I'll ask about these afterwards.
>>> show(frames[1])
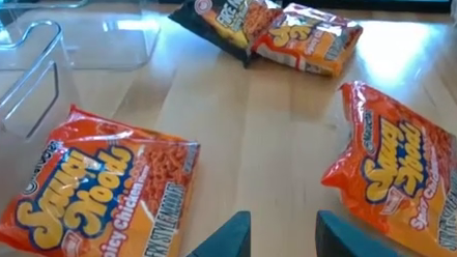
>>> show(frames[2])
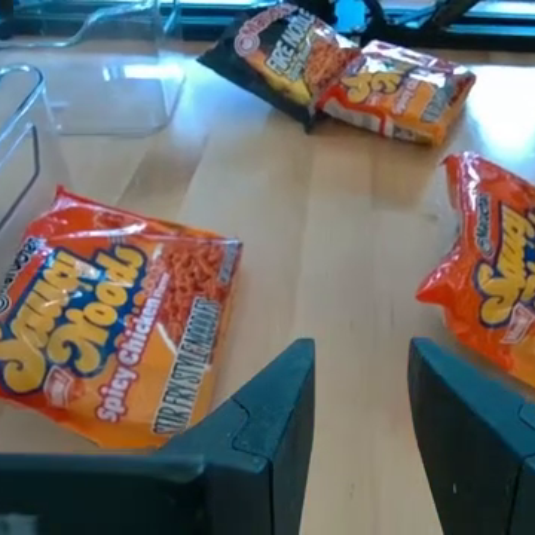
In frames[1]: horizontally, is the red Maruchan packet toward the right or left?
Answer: right
